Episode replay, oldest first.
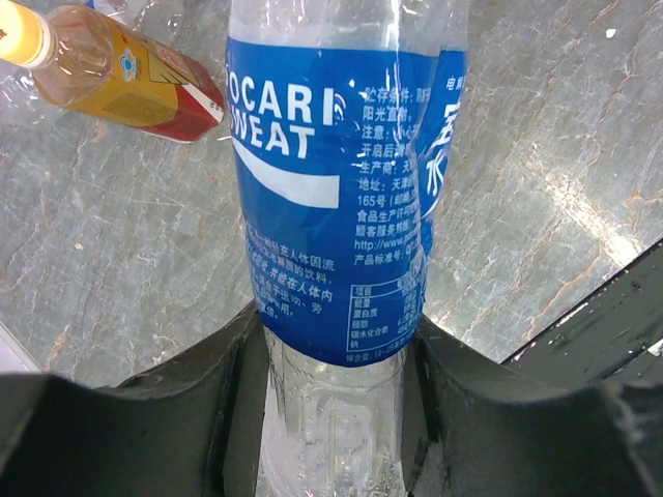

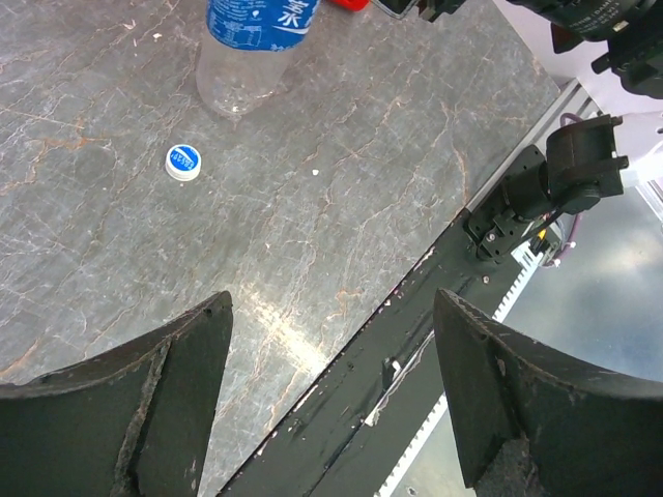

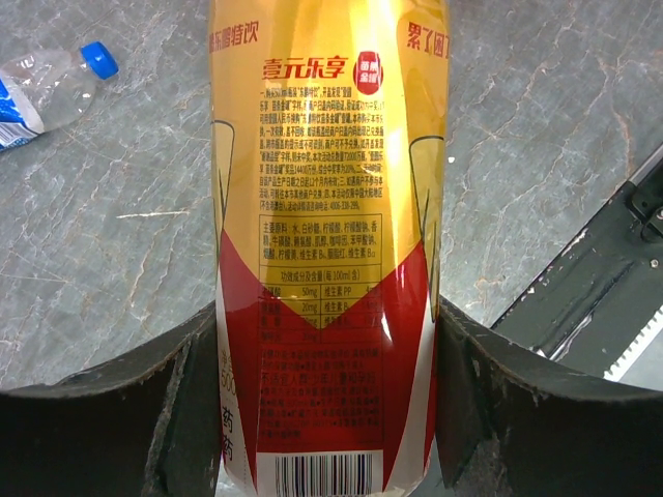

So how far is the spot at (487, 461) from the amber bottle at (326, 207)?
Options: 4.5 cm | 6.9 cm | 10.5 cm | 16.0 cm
6.9 cm

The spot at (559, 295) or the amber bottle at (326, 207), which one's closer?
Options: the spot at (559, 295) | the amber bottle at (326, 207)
the amber bottle at (326, 207)

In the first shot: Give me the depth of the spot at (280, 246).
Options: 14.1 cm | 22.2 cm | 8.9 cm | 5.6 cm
8.9 cm

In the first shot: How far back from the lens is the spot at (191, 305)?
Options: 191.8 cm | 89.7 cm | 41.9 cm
41.9 cm

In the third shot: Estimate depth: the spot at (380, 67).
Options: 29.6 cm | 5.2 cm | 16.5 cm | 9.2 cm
9.2 cm

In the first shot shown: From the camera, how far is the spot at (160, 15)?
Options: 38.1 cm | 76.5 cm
38.1 cm

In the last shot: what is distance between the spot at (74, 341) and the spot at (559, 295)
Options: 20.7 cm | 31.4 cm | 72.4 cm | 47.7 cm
47.7 cm

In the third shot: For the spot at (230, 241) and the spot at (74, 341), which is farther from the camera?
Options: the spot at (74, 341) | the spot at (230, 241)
the spot at (74, 341)

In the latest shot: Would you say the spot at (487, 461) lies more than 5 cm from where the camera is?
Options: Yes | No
Yes

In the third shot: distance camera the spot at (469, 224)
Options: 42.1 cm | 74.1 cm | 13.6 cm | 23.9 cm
42.1 cm

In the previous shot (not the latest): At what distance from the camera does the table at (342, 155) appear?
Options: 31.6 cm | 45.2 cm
45.2 cm

